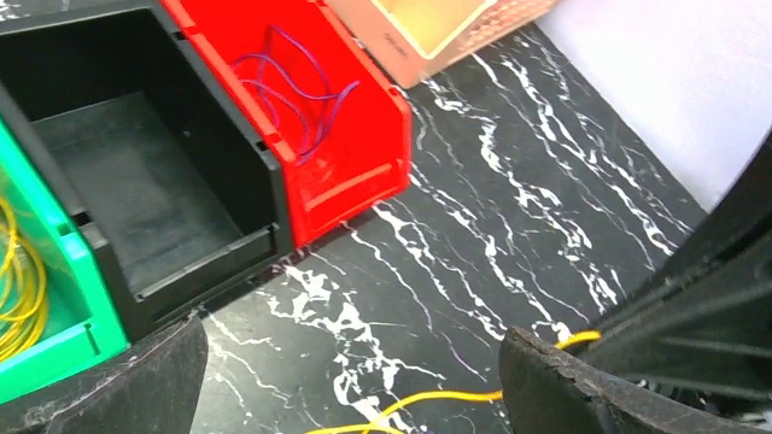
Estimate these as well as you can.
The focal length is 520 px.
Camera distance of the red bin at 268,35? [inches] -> 16.4
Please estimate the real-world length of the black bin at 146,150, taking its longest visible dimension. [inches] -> 7.2
